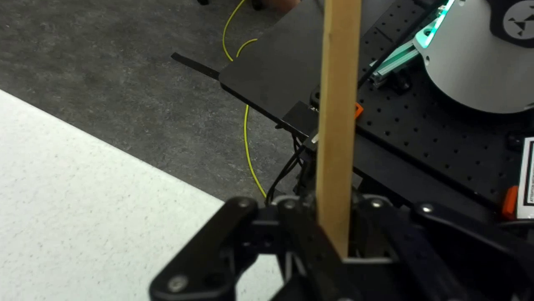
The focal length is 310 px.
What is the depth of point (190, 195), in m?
0.293
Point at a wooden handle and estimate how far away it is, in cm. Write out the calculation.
Position in the image: (340, 157)
Edges: (319, 127), (354, 129)
Size in the image = sqrt((354 - 319)^2 + (129 - 127)^2) = 35 px
True size ≈ 1.5 cm
Depth = focal length * true size / size in the image = 310 * 1.5 / 35 = 13.3 cm
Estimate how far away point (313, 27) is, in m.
0.498
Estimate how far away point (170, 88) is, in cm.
145.8
